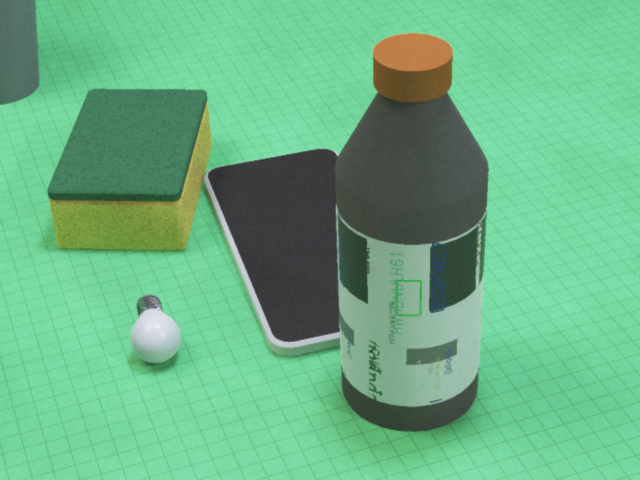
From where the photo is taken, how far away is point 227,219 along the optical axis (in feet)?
2.271

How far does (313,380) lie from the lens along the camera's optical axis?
1.977ft

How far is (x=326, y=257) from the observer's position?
66.3 cm

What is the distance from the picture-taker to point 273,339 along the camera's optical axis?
2.017 feet

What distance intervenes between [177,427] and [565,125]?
1.037 ft

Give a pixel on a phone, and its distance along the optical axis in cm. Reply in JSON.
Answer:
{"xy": [284, 244], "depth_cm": 67.3}

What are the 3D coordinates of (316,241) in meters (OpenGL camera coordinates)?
(-0.002, -0.001, -0.674)

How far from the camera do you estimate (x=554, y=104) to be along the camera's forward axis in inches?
31.16

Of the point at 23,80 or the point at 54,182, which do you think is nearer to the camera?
the point at 54,182

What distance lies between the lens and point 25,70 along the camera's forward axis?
807 mm

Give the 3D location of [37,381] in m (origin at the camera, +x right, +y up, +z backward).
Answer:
(-0.129, -0.064, -0.608)

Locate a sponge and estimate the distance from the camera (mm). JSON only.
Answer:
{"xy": [132, 170], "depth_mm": 679}

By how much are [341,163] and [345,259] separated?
41 millimetres

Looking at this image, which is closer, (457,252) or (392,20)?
(457,252)

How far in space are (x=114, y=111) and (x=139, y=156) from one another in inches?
1.97

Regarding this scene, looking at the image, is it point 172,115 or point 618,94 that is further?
point 618,94

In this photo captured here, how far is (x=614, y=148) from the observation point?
750mm

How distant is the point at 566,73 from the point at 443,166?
1.118ft

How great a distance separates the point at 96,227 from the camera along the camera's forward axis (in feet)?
2.223
